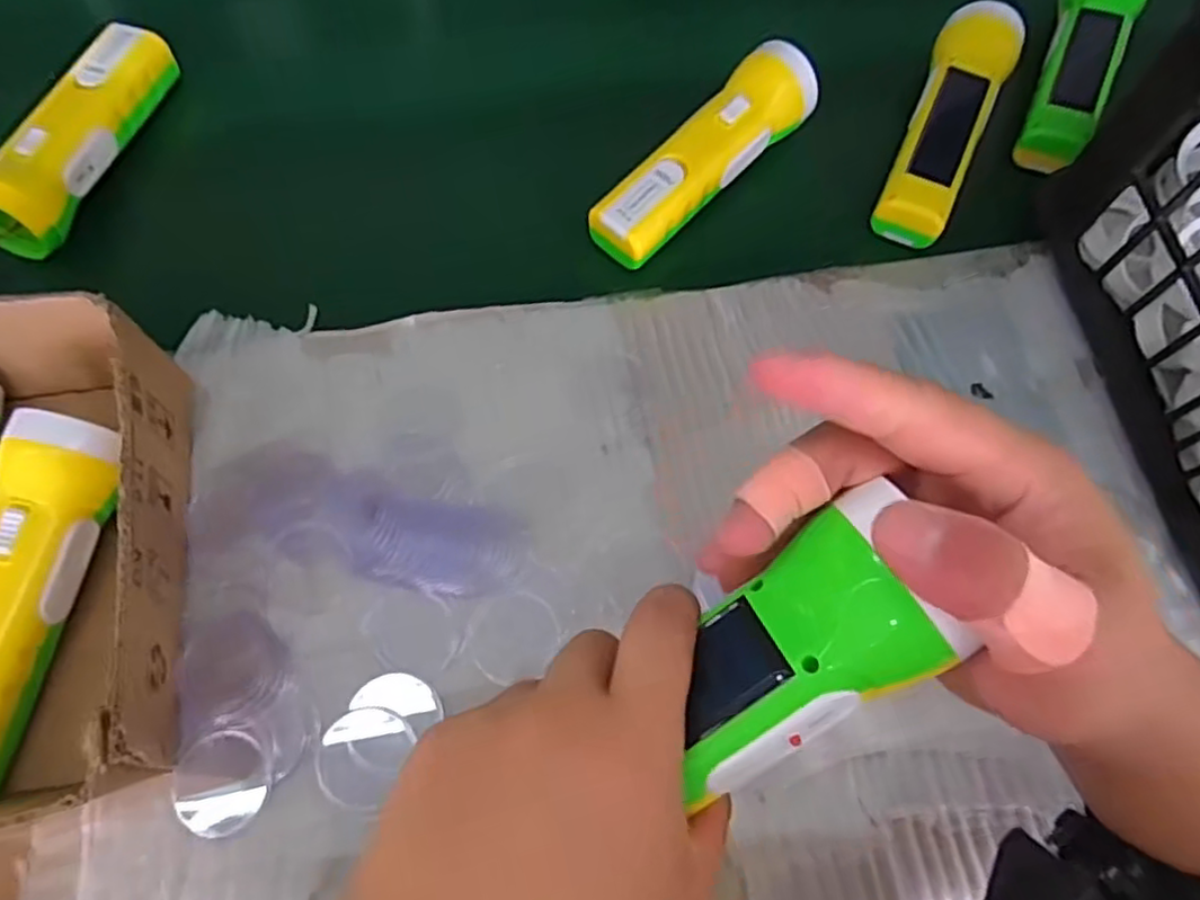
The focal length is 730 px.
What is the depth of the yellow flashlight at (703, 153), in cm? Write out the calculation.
Edges: (606, 255), (808, 56)
Actual size ≈ 17.0 cm
Size in pixels = √((808 − 606)² + (255 − 56)²) = 284 px
Distance from the camera = focal length × actual size ÷ size in pixels = 730 × 17.0 ÷ 284 = 43.7 cm
